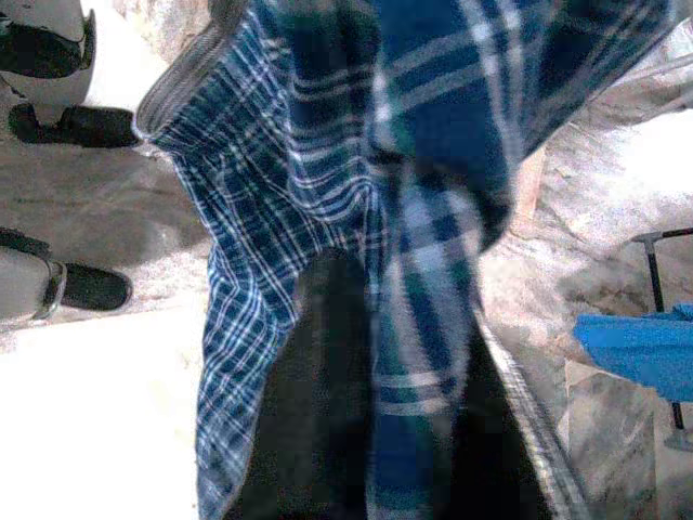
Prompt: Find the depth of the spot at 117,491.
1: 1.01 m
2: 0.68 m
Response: 2

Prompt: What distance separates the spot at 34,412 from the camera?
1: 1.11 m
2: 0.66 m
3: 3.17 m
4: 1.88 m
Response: 2

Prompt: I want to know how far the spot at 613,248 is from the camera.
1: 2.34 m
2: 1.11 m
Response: 2

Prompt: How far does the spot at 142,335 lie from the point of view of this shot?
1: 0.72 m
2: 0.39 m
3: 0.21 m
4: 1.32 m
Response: 1

